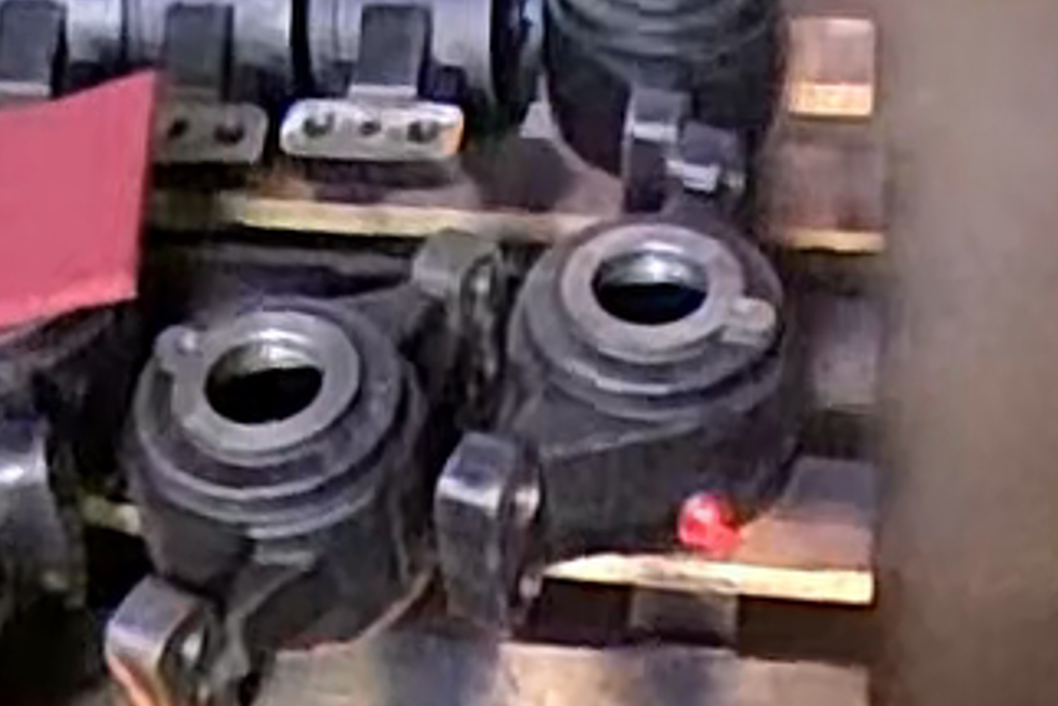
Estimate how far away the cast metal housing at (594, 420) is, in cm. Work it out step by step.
Endpoints: (744, 235), (459, 613)
Real size ≈ 18.6 cm
Size in pixels = sqrt((744 - 459)^2 + (613 - 235)^2) = 473 px
Focal length ≈ 2080 px
Distance from the camera = focal length * real size / size in pixels = 2080 * 18.6 / 473 = 81.8 cm
